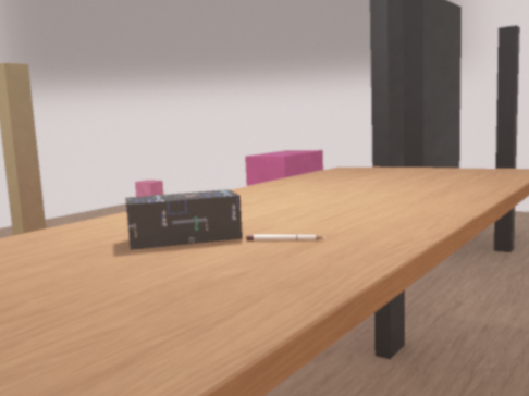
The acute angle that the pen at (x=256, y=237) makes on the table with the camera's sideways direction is 10 degrees.
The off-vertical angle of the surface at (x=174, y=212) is 0 degrees.
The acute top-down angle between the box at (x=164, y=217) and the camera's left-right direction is 16 degrees.
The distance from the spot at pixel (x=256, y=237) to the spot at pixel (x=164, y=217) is 121 mm.
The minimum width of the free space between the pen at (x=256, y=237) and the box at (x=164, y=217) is 11 mm.
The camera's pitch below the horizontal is 8 degrees.
